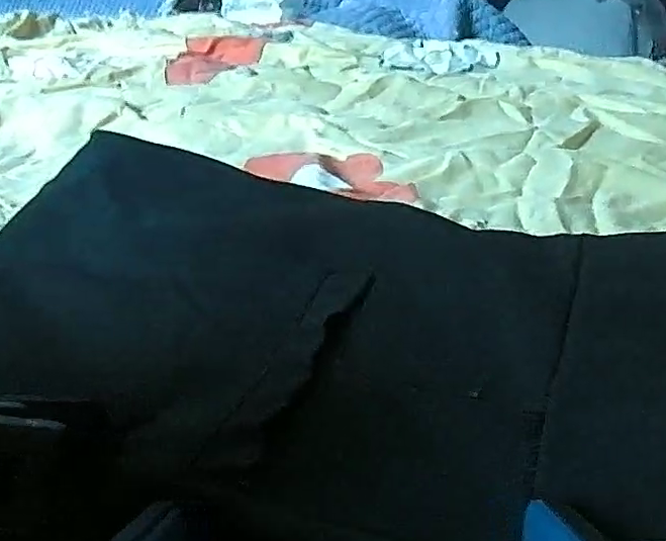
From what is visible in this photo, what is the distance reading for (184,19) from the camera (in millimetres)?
790

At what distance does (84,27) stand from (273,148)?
0.514 m

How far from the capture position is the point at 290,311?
0.214m

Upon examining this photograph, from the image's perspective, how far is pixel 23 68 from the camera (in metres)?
0.648

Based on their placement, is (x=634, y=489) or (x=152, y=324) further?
(x=152, y=324)

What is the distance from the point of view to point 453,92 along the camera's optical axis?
0.514 metres

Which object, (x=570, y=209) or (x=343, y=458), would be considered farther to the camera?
(x=570, y=209)

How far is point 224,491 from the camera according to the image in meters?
0.158

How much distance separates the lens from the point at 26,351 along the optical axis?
20.5 cm

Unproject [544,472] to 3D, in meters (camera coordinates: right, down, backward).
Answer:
(0.046, 0.044, -0.156)

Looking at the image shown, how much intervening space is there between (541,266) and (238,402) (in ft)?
0.315

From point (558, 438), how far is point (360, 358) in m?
0.056

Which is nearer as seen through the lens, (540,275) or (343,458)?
(343,458)

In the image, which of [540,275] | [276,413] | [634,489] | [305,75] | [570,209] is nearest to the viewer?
[634,489]

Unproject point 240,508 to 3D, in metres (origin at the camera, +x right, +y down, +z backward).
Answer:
(-0.020, 0.049, -0.152)

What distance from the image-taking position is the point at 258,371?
0.193 meters

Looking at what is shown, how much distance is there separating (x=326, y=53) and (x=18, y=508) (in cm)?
55.3

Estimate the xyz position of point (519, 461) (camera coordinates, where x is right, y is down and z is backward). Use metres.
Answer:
(0.041, 0.042, -0.160)

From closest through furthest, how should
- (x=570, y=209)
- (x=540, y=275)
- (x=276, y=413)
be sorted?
(x=276, y=413), (x=540, y=275), (x=570, y=209)

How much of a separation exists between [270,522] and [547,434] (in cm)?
6.6

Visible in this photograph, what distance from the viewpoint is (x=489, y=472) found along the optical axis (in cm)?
15.8

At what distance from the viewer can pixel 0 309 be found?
22.3cm

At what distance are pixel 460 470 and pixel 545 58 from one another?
1.710ft
